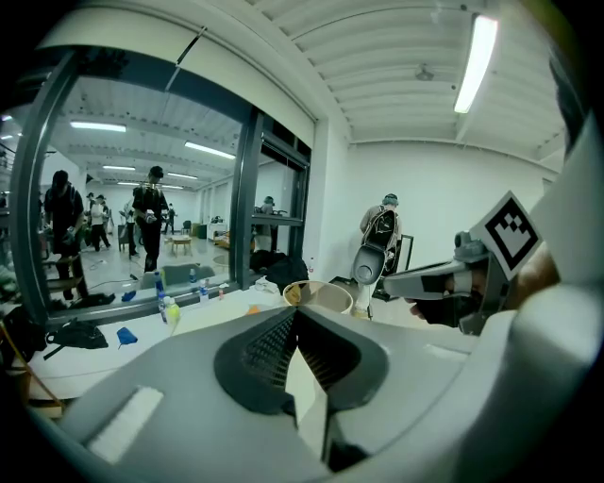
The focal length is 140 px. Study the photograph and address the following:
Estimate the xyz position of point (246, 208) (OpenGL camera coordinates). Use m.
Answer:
(-0.455, 0.267, -1.143)

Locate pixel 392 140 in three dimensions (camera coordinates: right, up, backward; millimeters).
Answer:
(1562, 1719, -1877)

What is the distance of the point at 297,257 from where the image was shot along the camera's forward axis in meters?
1.989

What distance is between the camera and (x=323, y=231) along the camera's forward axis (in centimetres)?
181.2

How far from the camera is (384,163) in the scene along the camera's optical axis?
212.8 centimetres

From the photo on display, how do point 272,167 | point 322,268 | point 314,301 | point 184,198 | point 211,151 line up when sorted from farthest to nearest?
point 184,198 > point 272,167 > point 211,151 > point 322,268 > point 314,301

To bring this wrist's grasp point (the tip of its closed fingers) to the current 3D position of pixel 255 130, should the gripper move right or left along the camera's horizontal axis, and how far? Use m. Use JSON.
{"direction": "left", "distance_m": 0.411}

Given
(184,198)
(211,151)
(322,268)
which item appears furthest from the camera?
(184,198)

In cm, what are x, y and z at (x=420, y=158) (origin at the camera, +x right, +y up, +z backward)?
(202.2, 139.6, -177.1)

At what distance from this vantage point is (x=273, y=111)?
108.7cm

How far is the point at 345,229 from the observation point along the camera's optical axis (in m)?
2.541

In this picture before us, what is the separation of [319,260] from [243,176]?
132.7cm

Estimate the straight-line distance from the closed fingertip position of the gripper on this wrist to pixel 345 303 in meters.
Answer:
1.263

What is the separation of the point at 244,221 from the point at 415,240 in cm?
251.6

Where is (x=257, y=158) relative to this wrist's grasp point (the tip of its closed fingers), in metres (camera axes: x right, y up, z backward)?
(-0.393, 0.788, -1.020)

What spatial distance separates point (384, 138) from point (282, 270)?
2.690 meters

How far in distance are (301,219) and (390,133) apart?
219.6 cm

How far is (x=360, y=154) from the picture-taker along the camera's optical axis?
7.653 feet

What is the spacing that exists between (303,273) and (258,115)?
1629 millimetres

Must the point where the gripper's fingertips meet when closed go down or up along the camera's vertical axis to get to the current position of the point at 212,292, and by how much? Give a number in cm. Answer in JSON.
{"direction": "down", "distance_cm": 37.2}

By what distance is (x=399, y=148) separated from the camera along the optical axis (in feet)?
6.370

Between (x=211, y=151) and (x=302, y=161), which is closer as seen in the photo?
(x=302, y=161)

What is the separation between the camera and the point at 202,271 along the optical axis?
1363mm

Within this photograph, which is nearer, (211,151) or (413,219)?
(413,219)

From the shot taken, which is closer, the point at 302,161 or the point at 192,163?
the point at 302,161

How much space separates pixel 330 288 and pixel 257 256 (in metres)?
0.950

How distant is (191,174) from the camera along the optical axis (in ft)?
13.548
